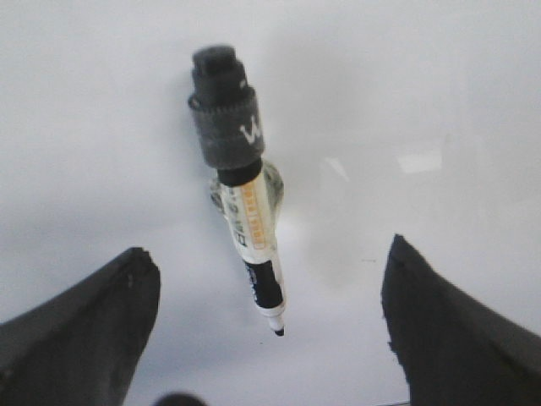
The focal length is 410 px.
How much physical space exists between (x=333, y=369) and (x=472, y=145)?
165mm

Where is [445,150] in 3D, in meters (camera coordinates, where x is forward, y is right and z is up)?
(0.174, 0.073, 0.014)

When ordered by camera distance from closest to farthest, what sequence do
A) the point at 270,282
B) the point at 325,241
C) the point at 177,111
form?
the point at 177,111 → the point at 270,282 → the point at 325,241

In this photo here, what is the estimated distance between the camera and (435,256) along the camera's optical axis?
211 millimetres

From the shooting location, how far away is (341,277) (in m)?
0.213

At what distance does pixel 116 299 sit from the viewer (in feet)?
0.298

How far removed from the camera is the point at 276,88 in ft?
0.495

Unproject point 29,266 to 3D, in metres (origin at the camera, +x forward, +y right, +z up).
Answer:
(0.188, -0.109, -0.037)

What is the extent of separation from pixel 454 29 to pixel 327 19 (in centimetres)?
4.5

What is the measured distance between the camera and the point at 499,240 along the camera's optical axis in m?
0.208

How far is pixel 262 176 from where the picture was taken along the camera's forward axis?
0.486ft

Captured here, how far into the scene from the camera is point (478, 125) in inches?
6.62

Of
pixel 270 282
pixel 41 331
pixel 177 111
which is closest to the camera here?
pixel 41 331

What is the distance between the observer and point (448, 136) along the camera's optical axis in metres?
0.170

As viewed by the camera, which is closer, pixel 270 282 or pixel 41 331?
pixel 41 331

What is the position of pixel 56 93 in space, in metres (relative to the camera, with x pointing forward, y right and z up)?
(0.143, -0.074, 0.031)

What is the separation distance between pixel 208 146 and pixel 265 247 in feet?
0.166

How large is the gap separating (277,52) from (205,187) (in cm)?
6.3

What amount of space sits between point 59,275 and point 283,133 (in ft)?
0.407

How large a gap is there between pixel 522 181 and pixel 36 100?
7.87 inches

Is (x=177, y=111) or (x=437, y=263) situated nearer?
(x=177, y=111)

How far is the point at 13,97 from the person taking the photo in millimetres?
142

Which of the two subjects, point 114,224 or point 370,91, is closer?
point 370,91
